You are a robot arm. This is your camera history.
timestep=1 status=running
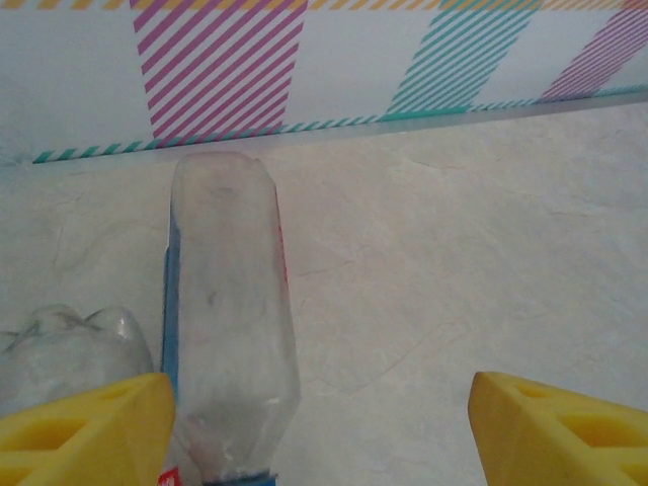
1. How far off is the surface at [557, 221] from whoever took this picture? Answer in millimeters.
Roughly 298 millimeters.
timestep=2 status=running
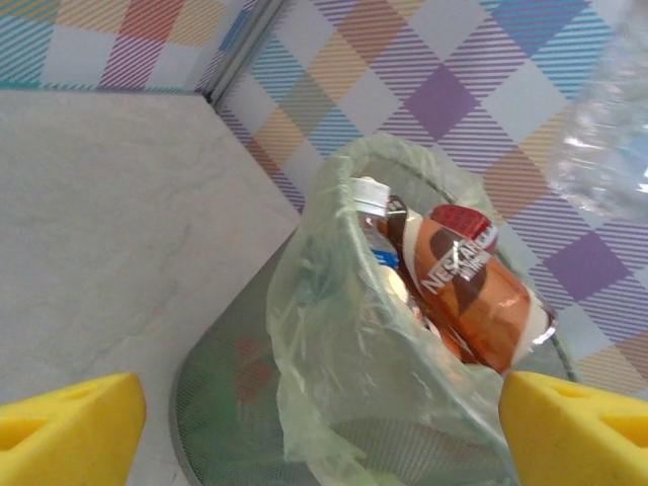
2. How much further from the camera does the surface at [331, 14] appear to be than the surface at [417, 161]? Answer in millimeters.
Roughly 332 millimeters.
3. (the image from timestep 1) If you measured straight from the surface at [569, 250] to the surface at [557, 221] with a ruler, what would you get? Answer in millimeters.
Roughly 24 millimeters.
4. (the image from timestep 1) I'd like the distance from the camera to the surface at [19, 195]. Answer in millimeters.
Roughly 209 millimeters.
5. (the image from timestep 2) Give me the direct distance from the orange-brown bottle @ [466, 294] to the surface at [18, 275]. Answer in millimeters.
Roughly 384 millimeters.
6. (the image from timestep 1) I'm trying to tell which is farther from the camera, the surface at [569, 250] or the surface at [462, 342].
The surface at [569, 250].
